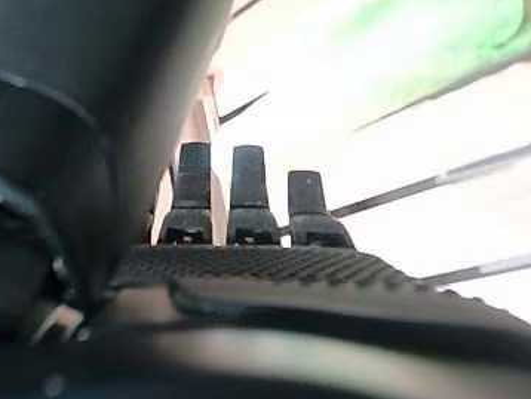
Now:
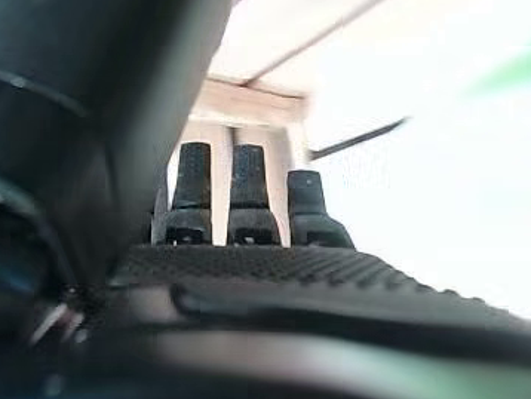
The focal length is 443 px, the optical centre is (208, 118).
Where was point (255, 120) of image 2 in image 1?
hidden
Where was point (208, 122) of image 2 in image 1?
hidden
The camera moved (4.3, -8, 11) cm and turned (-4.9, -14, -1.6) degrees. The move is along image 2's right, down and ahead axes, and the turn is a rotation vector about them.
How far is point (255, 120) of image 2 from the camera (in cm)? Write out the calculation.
Match in image 1: hidden, so can't triangulate
Depth by eye ≈ 38.7 cm
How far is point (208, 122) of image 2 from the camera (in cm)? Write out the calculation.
Match in image 1: hidden, so can't triangulate
Depth by eye ≈ 37.1 cm
